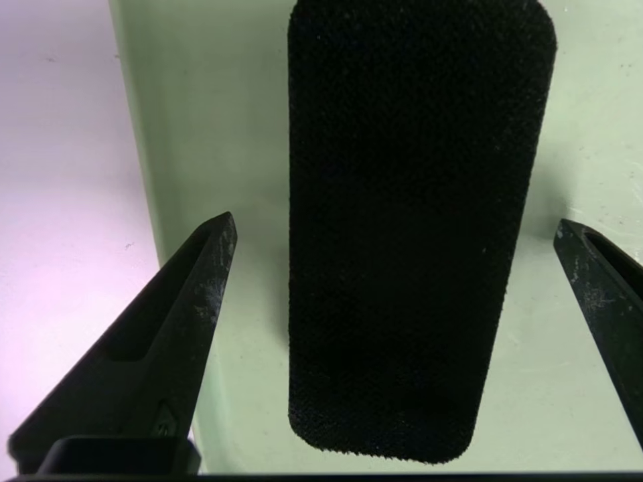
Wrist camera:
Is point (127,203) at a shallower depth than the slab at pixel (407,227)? No
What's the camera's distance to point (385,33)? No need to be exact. 88 millimeters
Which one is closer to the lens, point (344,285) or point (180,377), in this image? Point (180,377)
